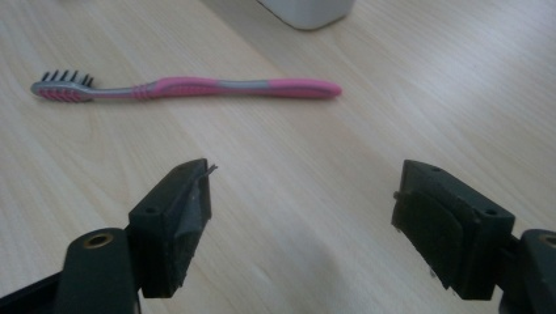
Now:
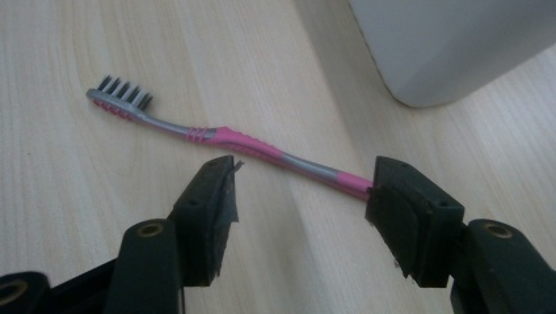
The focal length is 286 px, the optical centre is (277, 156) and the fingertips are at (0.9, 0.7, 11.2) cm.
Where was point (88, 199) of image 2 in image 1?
[58, 169]
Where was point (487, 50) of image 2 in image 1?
out of view
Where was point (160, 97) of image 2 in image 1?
[100, 79]
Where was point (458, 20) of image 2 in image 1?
out of view
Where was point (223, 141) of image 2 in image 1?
[165, 87]
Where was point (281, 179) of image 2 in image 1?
[225, 104]
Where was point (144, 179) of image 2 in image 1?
[106, 140]
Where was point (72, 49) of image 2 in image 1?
[7, 66]
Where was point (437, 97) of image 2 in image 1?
[328, 17]
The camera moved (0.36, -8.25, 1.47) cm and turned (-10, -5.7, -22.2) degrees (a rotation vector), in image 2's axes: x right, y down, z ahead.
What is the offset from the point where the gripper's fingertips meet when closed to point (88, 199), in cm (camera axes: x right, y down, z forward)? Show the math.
In image 1: (58, 169)
Lens distortion: small
With the camera's turn undone = (58, 169) rotated by (10, 5.7, 22.2) degrees = (114, 45)
Disparity in y = 45 - 199 = -154 px
Pixels from centre = 45 - 156 = -111 px
Depth = (focal length × move down - pixels from centre × move ahead) / disparity = (286 × (-8.25) - (-111) × 1.47) / (-154) = (-2359.5 - (-163.17)) / (-154) = -2196.33 / (-154) = 14.3 cm
Right of the camera = (x - centre x) × depth / focal length = (88 - 277) × 14.3 / 286 = -9.5 cm
Down from the camera = (y - centre y) × depth / focal length = (199 - 156) × 14.3 / 286 = 2.1 cm
Offset = (right, down, depth) - fingertips = (-9.5, 2.1, 14.3) - (0.9, 0.7, 11.2) = (-10.4, 1.4, 3.1) cm
Between the fingers? no
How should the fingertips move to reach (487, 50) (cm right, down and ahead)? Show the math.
In image 1: out of view, so can't triangulate
Estimated depth ≈ 12.7 cm
Right of the camera = (x - centre x) × depth / focal length = (487 - 277) × 12.7 / 286 = 9.3 cm
Down from the camera = (y - centre y) × depth / focal length = (50 - 156) × 12.7 / 286 = -4.7 cm
Offset = (right, down, depth) - fingertips = (9.3, -4.7, 12.7) - (0.9, 0.7, 11.2) = (8.4, -5.4, 1.5) cm
Between the fingers? no
